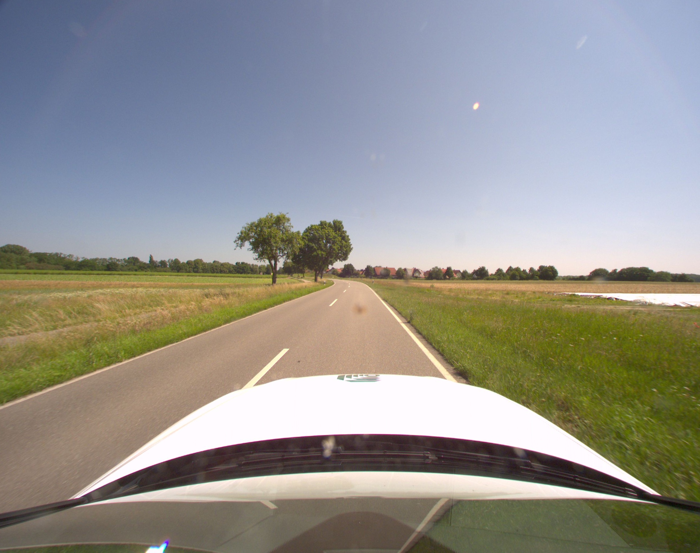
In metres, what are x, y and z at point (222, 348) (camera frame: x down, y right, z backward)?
(1.59, -2.93, -5.77)

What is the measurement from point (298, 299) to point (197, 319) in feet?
31.4

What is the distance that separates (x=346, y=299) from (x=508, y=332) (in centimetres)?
1170

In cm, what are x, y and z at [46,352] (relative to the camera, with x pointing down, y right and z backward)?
(155, -625, -531)

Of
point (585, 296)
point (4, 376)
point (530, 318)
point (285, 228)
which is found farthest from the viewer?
point (585, 296)

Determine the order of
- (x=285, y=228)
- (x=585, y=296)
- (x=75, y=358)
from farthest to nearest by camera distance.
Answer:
(x=585, y=296), (x=285, y=228), (x=75, y=358)

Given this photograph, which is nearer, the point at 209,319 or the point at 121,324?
the point at 121,324

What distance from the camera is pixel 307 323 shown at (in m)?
8.69

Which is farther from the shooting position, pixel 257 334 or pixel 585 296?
pixel 585 296

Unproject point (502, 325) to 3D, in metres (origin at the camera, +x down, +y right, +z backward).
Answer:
(1.23, 3.68, -6.51)

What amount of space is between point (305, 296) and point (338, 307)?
27.8ft

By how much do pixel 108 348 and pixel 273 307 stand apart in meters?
8.50

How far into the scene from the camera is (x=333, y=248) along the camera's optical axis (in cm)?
4547

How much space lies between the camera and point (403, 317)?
943cm

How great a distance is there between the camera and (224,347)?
5.81 m

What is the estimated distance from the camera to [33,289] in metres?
31.1

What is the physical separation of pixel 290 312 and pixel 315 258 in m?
38.2

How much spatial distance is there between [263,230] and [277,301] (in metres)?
11.1

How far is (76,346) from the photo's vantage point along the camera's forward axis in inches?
227

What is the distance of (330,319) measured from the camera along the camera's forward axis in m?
9.26

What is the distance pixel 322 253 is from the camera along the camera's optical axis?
44750mm

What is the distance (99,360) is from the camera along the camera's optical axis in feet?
15.6
